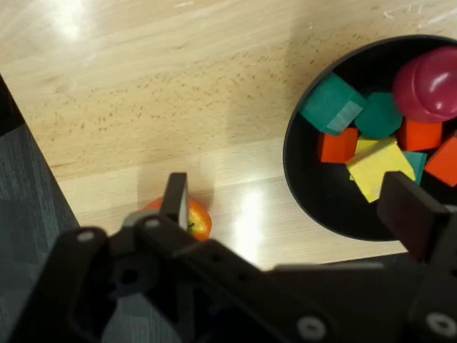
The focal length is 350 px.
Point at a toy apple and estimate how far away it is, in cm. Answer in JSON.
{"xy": [200, 220], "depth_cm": 34.6}
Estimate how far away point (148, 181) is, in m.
0.375
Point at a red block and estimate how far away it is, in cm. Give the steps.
Location: (337, 146)
Edges: (319, 145), (355, 145)
Apparent span = 355 - 319 = 36 px
Physical span ~ 3.1 cm
Distance = focal length * physical span / apparent span = 350 * 3.1 / 36 = 30.1 cm
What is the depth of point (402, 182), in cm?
14.5
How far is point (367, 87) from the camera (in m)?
0.307
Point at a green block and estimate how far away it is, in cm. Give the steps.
Location: (333, 105)
Edges: (314, 126), (350, 85)
Apparent span = sqrt((350 - 314)**2 + (126 - 85)**2) = 55 px
Physical span ~ 3.7 cm
Distance = focal length * physical span / apparent span = 350 * 3.7 / 55 = 23.5 cm
